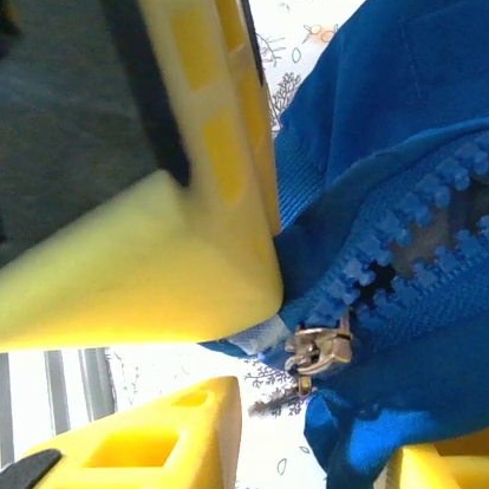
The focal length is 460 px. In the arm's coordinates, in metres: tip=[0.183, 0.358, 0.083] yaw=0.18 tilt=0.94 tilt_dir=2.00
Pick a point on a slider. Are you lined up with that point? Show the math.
Slider: pixel (318, 352)
Going straight down, the gripper lands at: (303, 397)
Error right in the image ~ 0.013 m
Error up in the image ~ 0.004 m
Image right, in the arm's axes = (cos(yaw), sin(yaw)) = (cos(0.18), sin(0.18)) = (0.984, 0.179)
Image up, in the arm's axes = (-sin(yaw), cos(yaw)) = (-0.179, 0.984)
Move = error right * image right + error up * image up = 0.013 * (0.984, 0.179) + 0.004 * (-0.179, 0.984) = (0.012, 0.006) m
Target = tip + move = (0.183, 0.358) + (0.012, 0.006) = (0.195, 0.364) m
Length of the move = sqrt(0.012**2 + 0.006**2) = 0.013 m
Lined up (within 0.02 m)? 0.013 < 0.02, so yes
